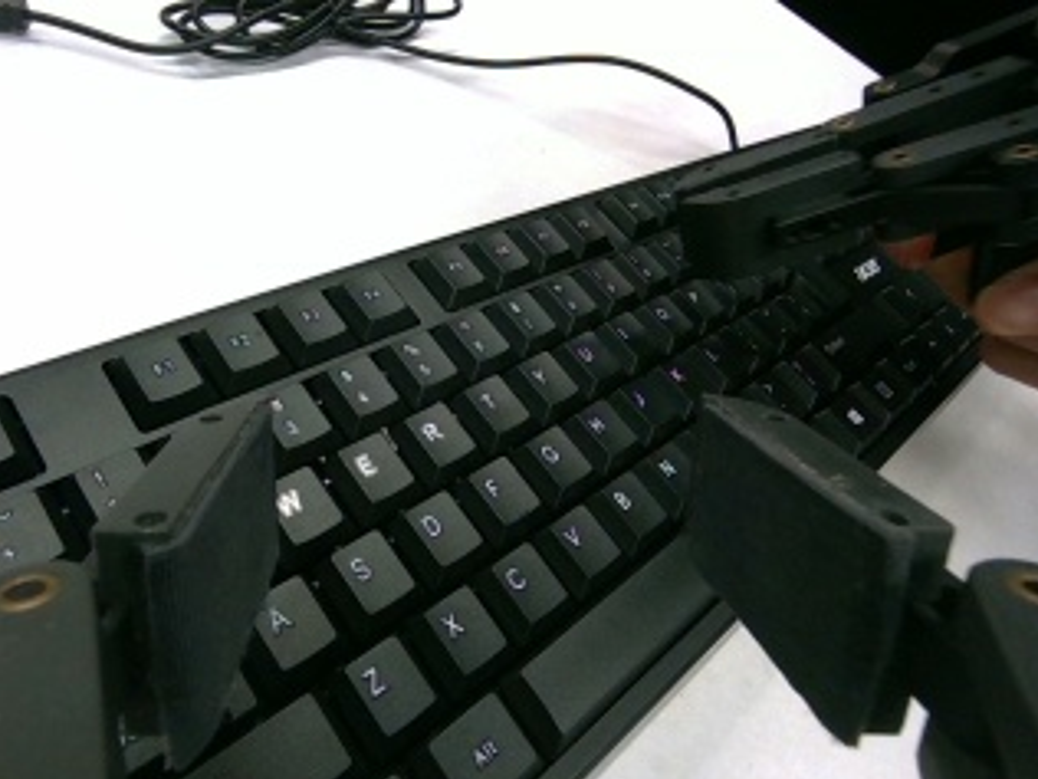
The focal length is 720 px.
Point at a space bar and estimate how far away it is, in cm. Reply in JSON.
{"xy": [569, 682], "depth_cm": 14.3}
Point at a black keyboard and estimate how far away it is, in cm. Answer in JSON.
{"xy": [487, 369], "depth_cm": 18.5}
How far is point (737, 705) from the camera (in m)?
0.172
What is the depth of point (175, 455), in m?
0.084
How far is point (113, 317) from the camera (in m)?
0.183
